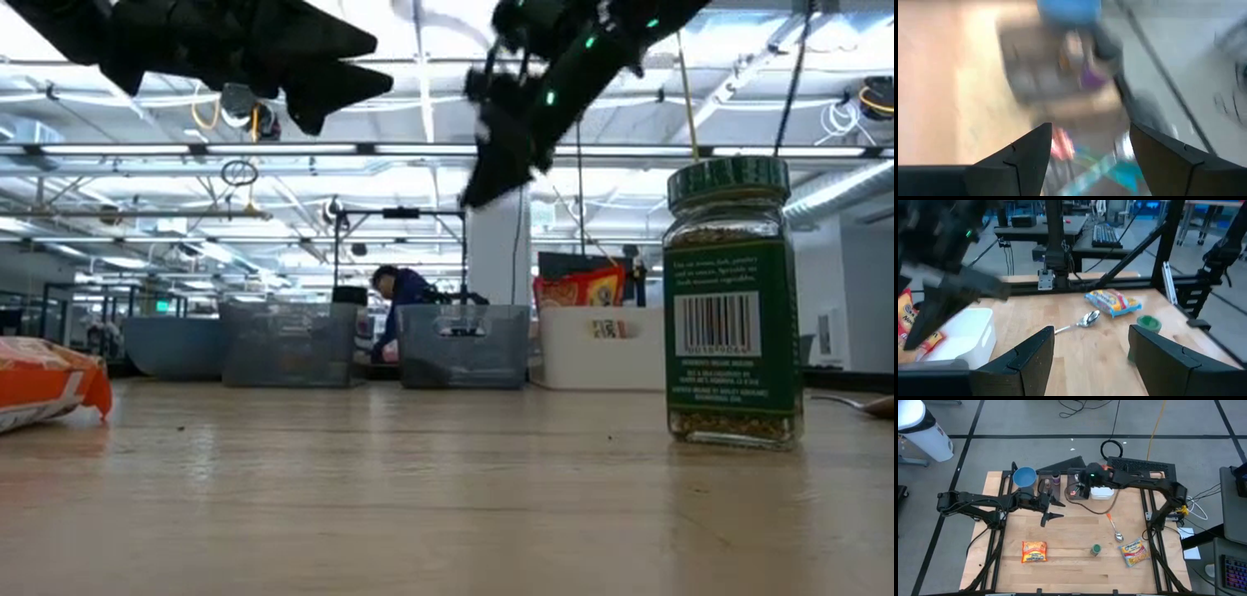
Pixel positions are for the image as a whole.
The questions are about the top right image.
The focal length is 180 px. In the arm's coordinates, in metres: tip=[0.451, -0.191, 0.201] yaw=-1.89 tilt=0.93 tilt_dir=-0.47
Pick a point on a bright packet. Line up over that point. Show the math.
Bright packet: pixel (1103, 166)
Where the gripper would land: (1054, 175)
Error right in the image ≈ 0.079 m
Error up in the image ≈ 0.017 m
Image right, in the arm's axes = (cos(yaw), sin(yaw)) = (cos(-1.89), sin(-1.89)) = (-0.314, -0.949)
Image up, in the arm's axes = (-sin(yaw), cos(yaw)) = (0.949, -0.314)
Move = error right · image right + error up · image up = 0.079 · (-0.314, -0.949) + 0.017 · (0.949, -0.314) = (-0.009, -0.080) m
Target = tip + move = (0.451, -0.191) + (-0.009, -0.080) = (0.442, -0.271) m
Length of the move = √((-0.009)² + (-0.080)²) = 0.081 m
Lined up to begin with (within 0.02 m)? 0.081 ≥ 0.02, so no
